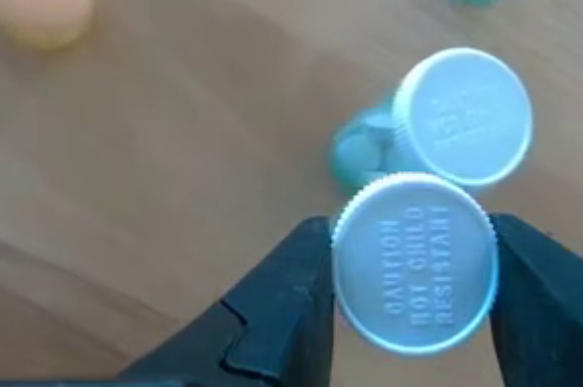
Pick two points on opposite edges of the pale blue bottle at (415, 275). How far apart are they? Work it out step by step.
Physical size ≈ 2.7 cm
Edge pixels: (415, 172), (415, 354)
Apparent size = 354 − 172 = 182 px
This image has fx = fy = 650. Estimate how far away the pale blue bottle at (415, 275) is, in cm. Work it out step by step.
Distance = focal length × physical size / apparent size = 650 × 2.7 / 182 = 9.6 cm
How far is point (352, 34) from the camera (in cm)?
18.4
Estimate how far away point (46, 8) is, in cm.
14.6
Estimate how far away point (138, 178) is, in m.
0.160
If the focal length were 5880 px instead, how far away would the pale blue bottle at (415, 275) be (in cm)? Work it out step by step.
Distance = focal length × physical size / apparent size = 5880 × 2.7 / 182 = 87.2 cm
